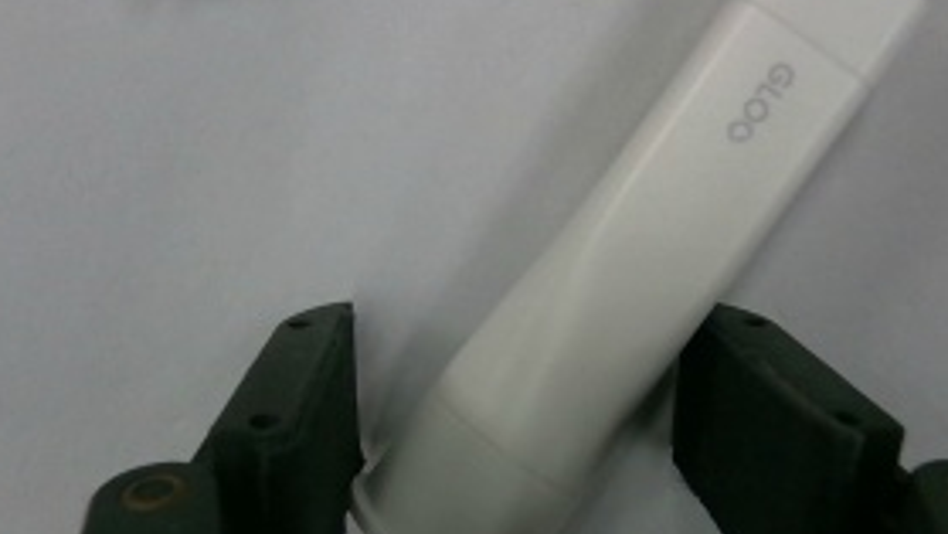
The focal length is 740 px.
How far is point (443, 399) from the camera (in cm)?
7.9
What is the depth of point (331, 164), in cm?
10.6
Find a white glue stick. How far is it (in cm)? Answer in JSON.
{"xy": [657, 256], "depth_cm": 7.8}
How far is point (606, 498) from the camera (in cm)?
10.7
